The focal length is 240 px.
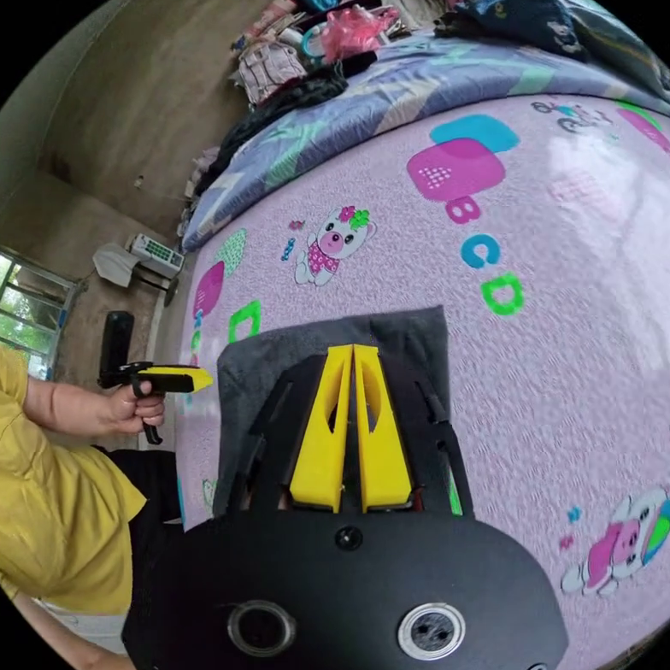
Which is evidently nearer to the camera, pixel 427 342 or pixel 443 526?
pixel 443 526

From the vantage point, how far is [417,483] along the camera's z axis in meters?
0.057

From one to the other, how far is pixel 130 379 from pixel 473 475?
38.8 cm

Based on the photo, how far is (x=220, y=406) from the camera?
342mm

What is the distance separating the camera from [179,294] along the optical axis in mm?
2321

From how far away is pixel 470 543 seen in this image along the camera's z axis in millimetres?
36

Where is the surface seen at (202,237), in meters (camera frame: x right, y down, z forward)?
(-0.352, -0.261, 0.564)

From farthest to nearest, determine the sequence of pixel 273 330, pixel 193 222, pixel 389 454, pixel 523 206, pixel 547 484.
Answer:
pixel 193 222
pixel 273 330
pixel 523 206
pixel 547 484
pixel 389 454

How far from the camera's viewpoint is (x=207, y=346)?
1.374 ft

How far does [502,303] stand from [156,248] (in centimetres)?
316.6

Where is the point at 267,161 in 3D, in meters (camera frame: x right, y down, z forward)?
(-0.154, -0.387, 0.453)

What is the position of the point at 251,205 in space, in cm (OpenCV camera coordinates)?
(-19.8, -30.5, 51.2)

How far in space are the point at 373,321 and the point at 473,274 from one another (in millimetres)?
111

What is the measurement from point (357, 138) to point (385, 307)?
0.355 meters

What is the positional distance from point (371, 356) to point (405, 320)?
0.421 ft

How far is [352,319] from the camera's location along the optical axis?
0.260m

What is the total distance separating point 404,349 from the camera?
21.8 centimetres

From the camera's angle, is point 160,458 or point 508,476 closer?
point 508,476

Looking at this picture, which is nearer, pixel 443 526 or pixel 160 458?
pixel 443 526

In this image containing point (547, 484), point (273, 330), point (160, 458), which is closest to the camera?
point (547, 484)

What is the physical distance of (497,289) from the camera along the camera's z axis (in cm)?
19.1

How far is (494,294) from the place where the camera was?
0.629 ft

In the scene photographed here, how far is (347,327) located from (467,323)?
0.122 metres
